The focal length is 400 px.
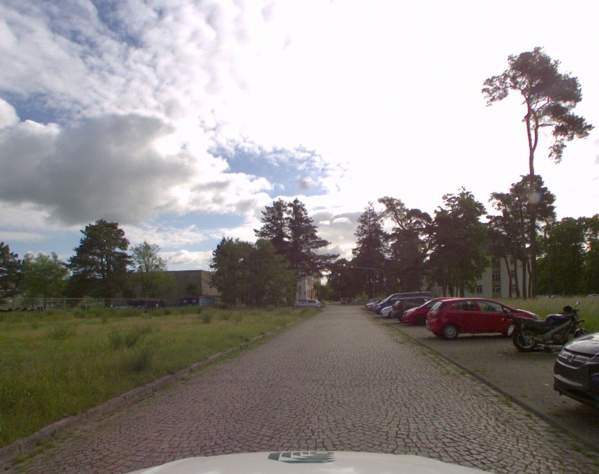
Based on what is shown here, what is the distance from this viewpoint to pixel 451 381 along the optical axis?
6.93m

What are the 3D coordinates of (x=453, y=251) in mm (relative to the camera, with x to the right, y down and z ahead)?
(22550, 2124, 57773)

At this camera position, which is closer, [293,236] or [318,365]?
[318,365]

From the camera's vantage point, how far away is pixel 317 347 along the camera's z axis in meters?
12.1

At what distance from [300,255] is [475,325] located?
63.1 m

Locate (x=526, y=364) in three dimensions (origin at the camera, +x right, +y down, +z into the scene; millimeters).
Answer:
(5040, 2731, 8450)

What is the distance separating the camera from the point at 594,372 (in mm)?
4409

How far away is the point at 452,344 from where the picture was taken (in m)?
12.7

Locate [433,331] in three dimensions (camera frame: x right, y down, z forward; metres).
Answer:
(5.05, 3.39, 14.38)

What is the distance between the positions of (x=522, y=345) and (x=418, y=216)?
4899cm

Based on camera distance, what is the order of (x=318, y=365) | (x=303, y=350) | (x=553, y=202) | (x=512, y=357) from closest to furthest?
1. (x=318, y=365)
2. (x=512, y=357)
3. (x=303, y=350)
4. (x=553, y=202)

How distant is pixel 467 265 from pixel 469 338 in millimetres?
55066

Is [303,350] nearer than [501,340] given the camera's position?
Yes

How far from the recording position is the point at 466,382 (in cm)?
703

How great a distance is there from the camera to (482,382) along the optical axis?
6.97m

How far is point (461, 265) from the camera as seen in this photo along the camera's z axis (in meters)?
66.7

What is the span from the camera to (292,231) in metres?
78.6

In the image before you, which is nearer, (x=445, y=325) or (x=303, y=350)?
(x=303, y=350)

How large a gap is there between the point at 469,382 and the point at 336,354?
3763 millimetres

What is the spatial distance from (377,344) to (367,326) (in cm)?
839

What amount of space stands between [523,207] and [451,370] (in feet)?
176

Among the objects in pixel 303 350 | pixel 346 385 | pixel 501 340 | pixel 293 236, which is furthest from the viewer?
pixel 293 236

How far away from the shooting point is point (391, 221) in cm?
7191
